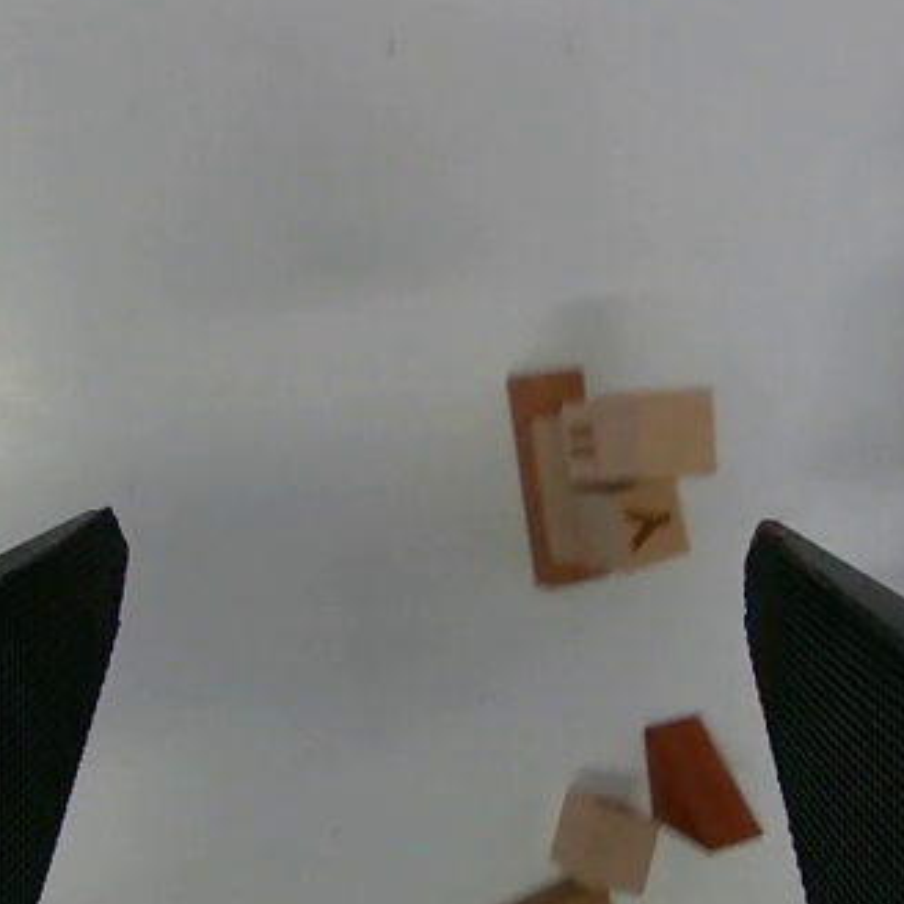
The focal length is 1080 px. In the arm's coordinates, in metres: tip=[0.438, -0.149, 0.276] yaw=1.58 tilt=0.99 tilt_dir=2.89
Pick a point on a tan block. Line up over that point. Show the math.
Tan block: at (604, 844)
Spot straight below the gripper: (192, 491)
Offset right in the image ≈ 0.160 m
Offset up in the image ≈ -0.139 m
Image right, in the arm's axes = (cos(yaw), sin(yaw)) = (cos(1.58), sin(1.58)) = (-0.009, 1.000)
Image up, in the arm's axes = (-sin(yaw), cos(yaw)) = (-1.000, -0.009)
Move = offset right × image right + offset up × image up = 0.160 × (-0.009, 1.000) + (-0.139) × (-1.000, -0.009) = (0.138, 0.161) m
New position = tip + move = (0.438, -0.149) + (0.138, 0.161) = (0.576, 0.012) m
Distance to move = √(0.138² + 0.161²) = 0.212 m
Lined up before the move (within 0.02 m)? 0.212 ≥ 0.02, so no
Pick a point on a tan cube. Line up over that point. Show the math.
Tan cube: at (654, 431)
Spot straight below the gripper: (192, 491)
Offset right in the image ≈ 0.147 m
Offset up in the image ≈ 0.023 m
Image right, in the arm's axes = (cos(yaw), sin(yaw)) = (cos(1.58), sin(1.58)) = (-0.009, 1.000)
Image up, in the arm's axes = (-sin(yaw), cos(yaw)) = (-1.000, -0.009)
Move = offset right × image right + offset up × image up = 0.147 × (-0.009, 1.000) + 0.023 × (-1.000, -0.009) = (-0.024, 0.147) m
New position = tip + move = (0.438, -0.149) + (-0.024, 0.147) = (0.414, -0.002) m
Distance to move = √((-0.024)² + 0.147²) = 0.149 m
Lined up before the move (within 0.02 m)? 0.149 ≥ 0.02, so no
